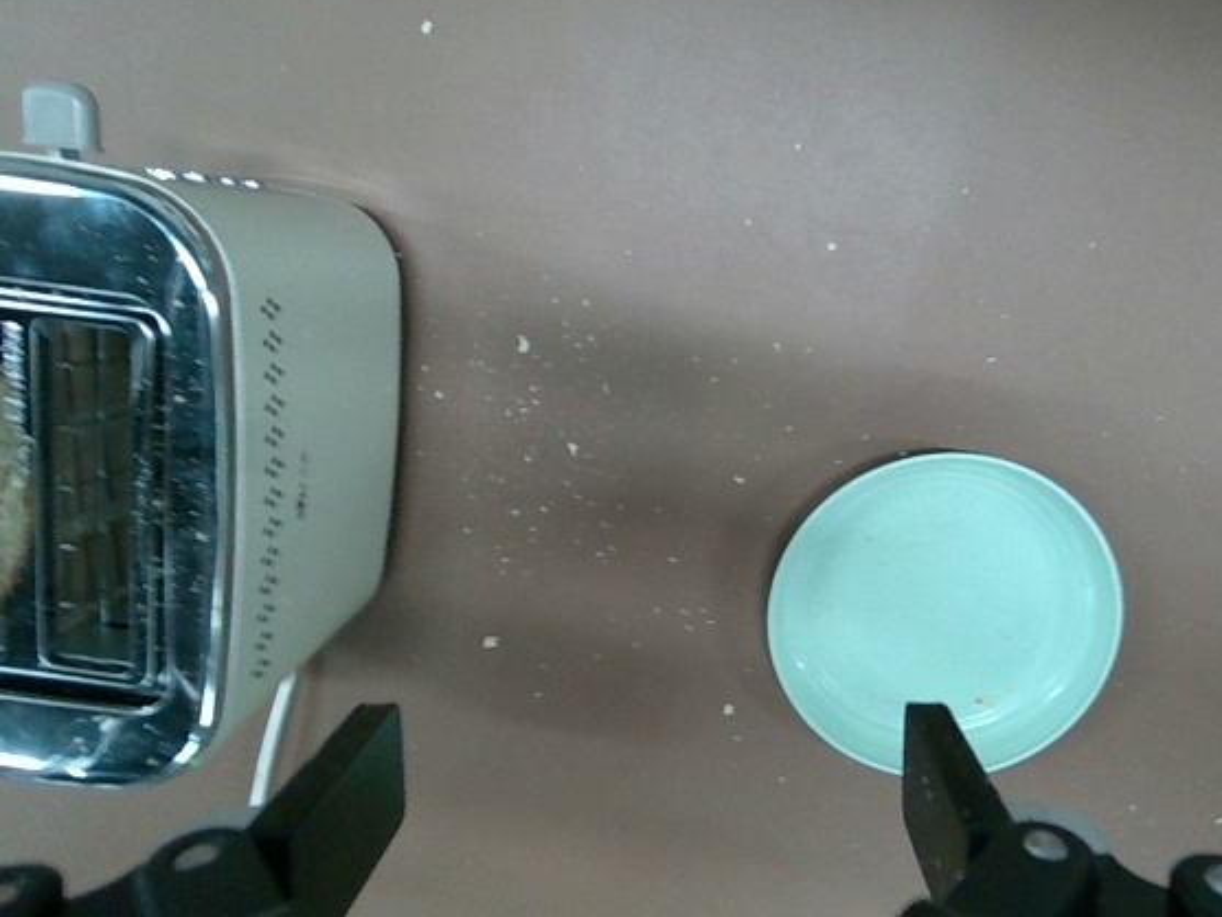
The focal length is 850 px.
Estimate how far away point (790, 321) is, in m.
0.477
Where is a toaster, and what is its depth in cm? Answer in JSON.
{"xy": [264, 457], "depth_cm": 34.1}
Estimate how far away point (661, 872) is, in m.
0.548
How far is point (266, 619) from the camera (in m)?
0.367
